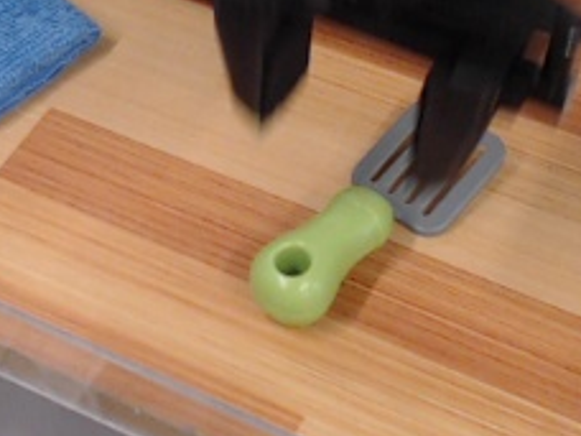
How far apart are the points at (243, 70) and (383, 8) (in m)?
0.043
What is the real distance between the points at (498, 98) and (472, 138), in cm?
1.7
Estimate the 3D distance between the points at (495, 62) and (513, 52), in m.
0.005
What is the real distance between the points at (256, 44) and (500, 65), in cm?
6.3
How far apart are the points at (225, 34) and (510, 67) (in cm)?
7.4
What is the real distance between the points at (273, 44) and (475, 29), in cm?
5.3
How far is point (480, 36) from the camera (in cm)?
36.8
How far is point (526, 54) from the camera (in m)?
0.355
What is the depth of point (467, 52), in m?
0.365
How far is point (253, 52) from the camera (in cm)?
38.7
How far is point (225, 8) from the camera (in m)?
0.381
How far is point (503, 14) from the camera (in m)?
0.348
